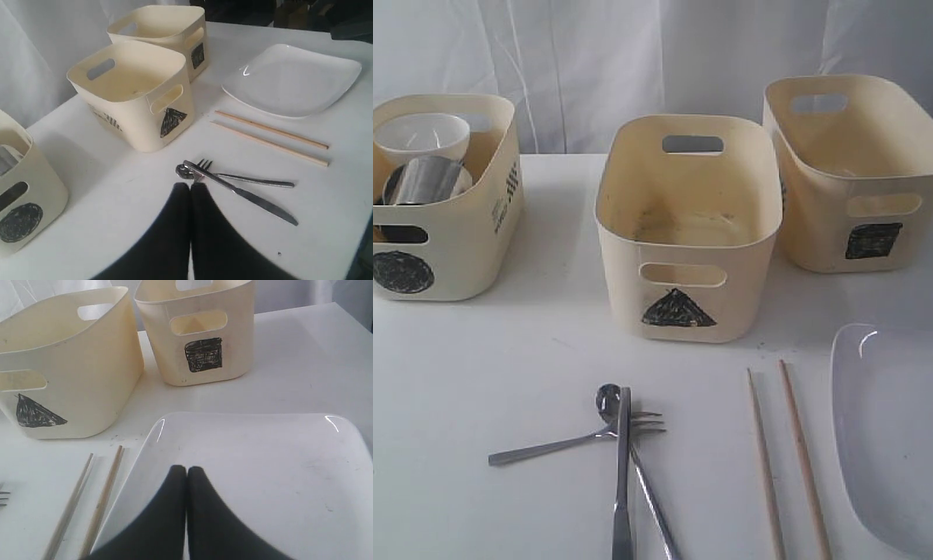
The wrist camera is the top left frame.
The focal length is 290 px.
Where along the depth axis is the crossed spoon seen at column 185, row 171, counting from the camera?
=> About 50.8 centimetres
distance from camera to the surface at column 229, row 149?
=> About 53.8 centimetres
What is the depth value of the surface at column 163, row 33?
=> About 83.5 centimetres
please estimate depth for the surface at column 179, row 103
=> About 55.1 centimetres
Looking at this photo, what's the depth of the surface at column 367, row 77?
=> About 60.1 centimetres
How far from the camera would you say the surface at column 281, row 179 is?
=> About 46.5 centimetres
